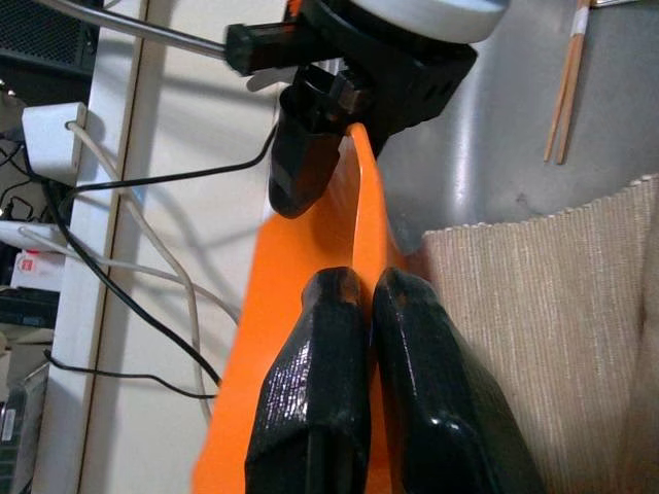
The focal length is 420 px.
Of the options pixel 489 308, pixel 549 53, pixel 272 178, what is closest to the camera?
pixel 489 308

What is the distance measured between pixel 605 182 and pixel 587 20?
0.520 ft

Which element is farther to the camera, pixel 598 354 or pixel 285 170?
pixel 285 170

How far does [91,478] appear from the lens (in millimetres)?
457

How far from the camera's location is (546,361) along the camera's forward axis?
13.7 centimetres

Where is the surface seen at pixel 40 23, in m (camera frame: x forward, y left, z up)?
(0.533, 0.373, 0.291)

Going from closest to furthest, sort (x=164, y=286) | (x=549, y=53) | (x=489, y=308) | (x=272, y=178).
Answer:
(x=489, y=308)
(x=272, y=178)
(x=549, y=53)
(x=164, y=286)

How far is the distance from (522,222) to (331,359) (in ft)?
0.373

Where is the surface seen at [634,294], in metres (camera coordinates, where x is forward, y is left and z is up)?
(0.112, -0.080, -0.011)

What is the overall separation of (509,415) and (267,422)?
0.036 m

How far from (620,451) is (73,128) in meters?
0.466

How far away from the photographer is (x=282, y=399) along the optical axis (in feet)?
0.208

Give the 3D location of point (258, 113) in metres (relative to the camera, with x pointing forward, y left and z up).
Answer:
(0.536, 0.096, 0.175)

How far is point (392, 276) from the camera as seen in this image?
0.294 ft

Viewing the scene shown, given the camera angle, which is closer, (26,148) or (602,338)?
(602,338)

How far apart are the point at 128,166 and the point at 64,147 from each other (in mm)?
74

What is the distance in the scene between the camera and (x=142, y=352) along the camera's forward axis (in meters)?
0.472

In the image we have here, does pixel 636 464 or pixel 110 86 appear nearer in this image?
pixel 636 464

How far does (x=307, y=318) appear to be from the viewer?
2.97 inches

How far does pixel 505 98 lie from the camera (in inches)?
17.89

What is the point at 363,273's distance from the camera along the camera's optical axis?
0.350ft

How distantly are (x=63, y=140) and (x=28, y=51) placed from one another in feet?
0.738

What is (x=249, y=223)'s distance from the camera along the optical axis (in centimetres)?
52.8
